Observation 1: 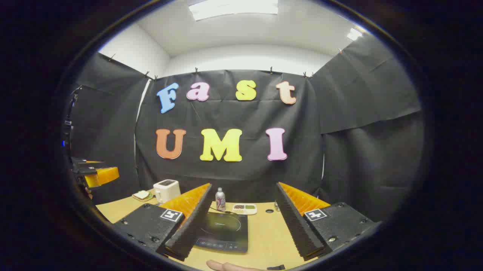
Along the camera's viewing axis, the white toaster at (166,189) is 61.9 cm out.
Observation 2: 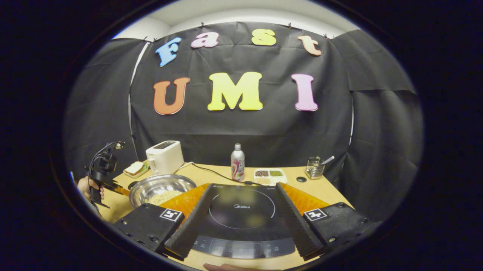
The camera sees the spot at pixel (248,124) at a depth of 77.3 cm.
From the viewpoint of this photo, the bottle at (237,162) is 52.6 cm away.
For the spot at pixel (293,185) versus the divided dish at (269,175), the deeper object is the divided dish at (269,175).
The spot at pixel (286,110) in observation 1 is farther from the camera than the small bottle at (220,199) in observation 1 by 38.8 cm.
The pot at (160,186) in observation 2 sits 38.7 cm from the camera.
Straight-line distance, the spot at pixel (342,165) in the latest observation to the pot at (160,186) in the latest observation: 123.3 cm.
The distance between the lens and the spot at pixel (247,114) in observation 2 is 76.3 cm.
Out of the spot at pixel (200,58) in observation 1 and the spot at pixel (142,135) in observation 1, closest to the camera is the spot at pixel (142,135) in observation 1.
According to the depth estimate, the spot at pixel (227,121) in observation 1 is 108.2 cm from the camera.
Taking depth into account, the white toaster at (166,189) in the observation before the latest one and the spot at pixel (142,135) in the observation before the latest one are 82.5 cm apart.
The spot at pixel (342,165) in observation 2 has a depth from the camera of 73.3 cm.
